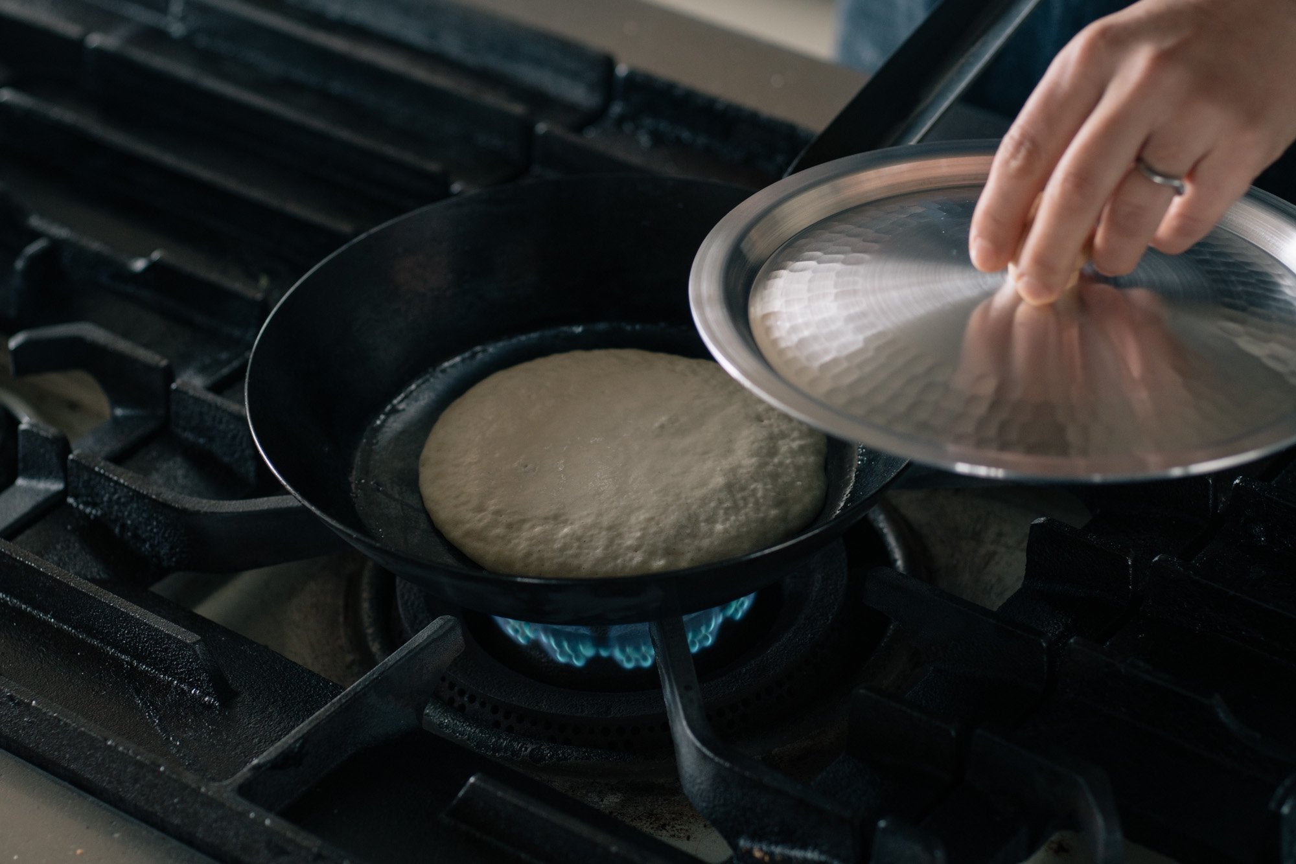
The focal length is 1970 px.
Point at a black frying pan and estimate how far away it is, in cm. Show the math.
Location: (474, 328)
Endpoints: (251, 359), (899, 462)
Apparent size = sqrt((899 - 251)^2 + (462 - 359)^2) = 656 px
Actual size: about 27.8 cm
Distance = focal length * actual size / apparent size = 1970 * 27.8 / 656 = 83.5 cm
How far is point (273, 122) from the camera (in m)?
0.933
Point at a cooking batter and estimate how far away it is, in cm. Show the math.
Location: (617, 465)
Endpoints: (418, 469), (823, 465)
Apparent size = sqrt((823 - 418)^2 + (469 - 465)^2) = 405 px
Actual size: about 15.9 cm
Distance = focal length * actual size / apparent size = 1970 * 15.9 / 405 = 77.3 cm
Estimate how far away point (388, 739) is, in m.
0.669
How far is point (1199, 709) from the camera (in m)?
0.644
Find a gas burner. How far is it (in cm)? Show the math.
Location: (626, 698)
Endpoints: (428, 721), (882, 620)
Apparent size = sqrt((882 - 428)^2 + (721 - 620)^2) = 465 px
Actual size: about 17.3 cm
Distance = focal length * actual size / apparent size = 1970 * 17.3 / 465 = 73.3 cm
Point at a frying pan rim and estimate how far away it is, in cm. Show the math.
Location: (513, 578)
Endpoints: (259, 329), (840, 531)
Apparent size = sqrt((840 - 259)^2 + (531 - 329)^2) = 615 px
Actual size: about 20.7 cm
Distance = focal length * actual size / apparent size = 1970 * 20.7 / 615 = 66.3 cm
